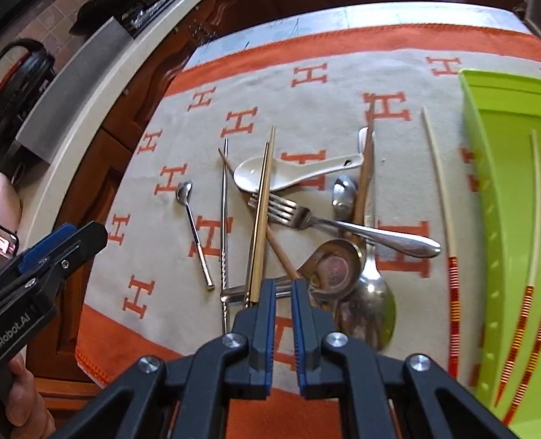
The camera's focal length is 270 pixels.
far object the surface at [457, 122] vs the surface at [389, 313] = surface at [457, 122]
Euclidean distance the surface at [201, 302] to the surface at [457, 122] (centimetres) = 29.5
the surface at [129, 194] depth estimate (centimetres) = 35.7
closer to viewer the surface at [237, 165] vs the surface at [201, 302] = surface at [201, 302]
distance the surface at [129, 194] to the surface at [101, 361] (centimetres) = 23.6
